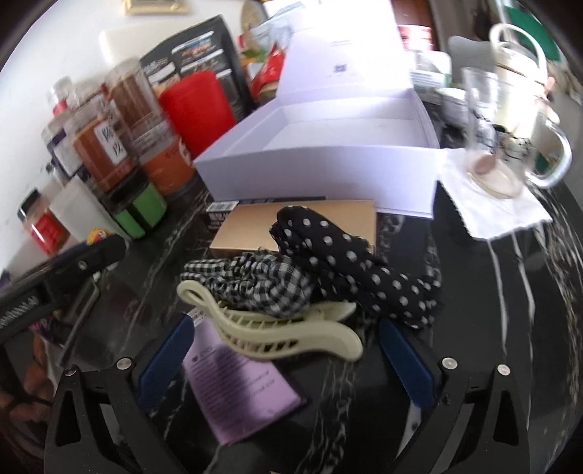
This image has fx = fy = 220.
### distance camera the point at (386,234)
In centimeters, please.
15.3

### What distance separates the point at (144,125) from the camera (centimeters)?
22.7

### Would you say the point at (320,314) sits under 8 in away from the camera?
Yes.

